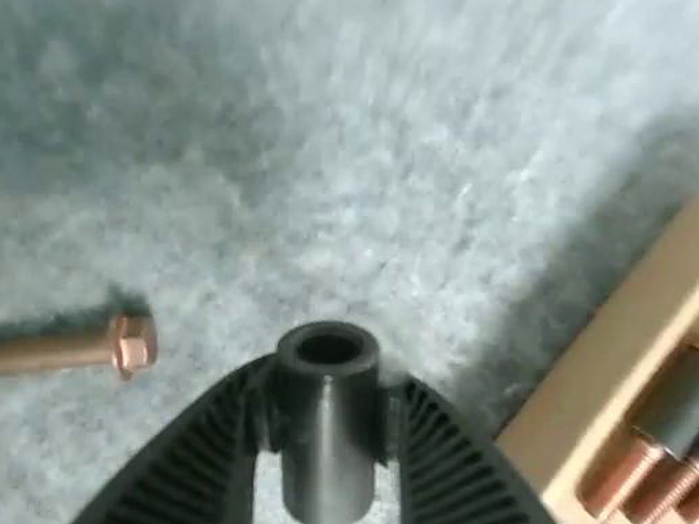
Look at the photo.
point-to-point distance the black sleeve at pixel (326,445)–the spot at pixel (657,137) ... 0.163 m
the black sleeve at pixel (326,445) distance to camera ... 0.117 m
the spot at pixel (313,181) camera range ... 0.190 m
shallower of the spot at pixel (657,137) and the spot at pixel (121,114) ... the spot at pixel (121,114)
